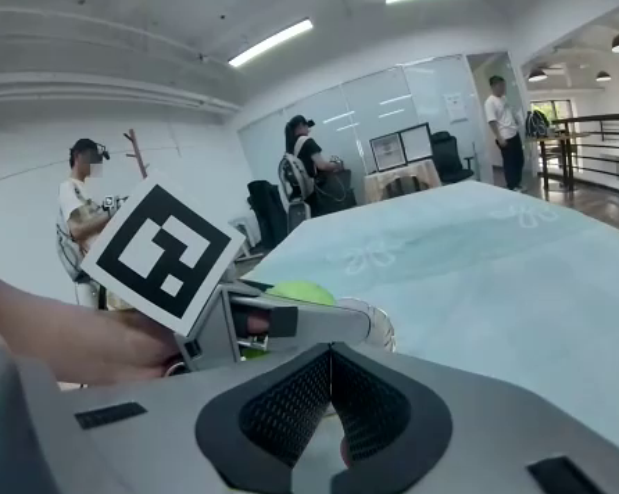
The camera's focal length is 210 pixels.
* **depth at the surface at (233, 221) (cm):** 308.2
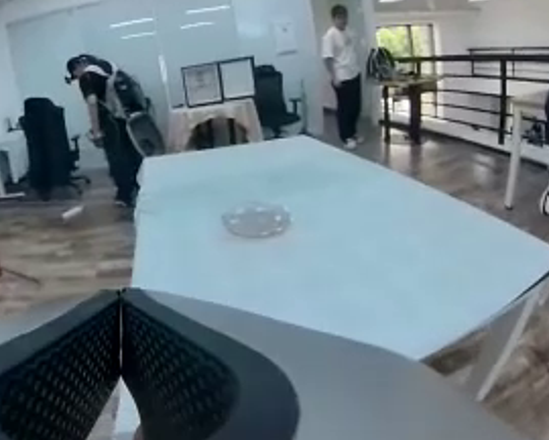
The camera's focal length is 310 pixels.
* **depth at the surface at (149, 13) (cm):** 306.9
